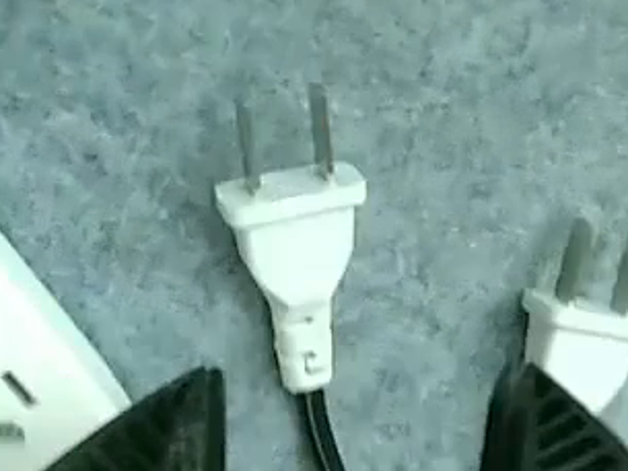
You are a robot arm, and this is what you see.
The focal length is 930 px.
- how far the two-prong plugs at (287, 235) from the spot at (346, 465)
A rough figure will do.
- 2 in
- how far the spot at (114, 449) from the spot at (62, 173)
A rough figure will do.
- 2 in
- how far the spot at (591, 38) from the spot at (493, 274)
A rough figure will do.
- 2 in
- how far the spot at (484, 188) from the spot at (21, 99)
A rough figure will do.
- 3 in
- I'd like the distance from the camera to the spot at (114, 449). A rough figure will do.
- 4 in
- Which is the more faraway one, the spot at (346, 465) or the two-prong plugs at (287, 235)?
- the spot at (346, 465)
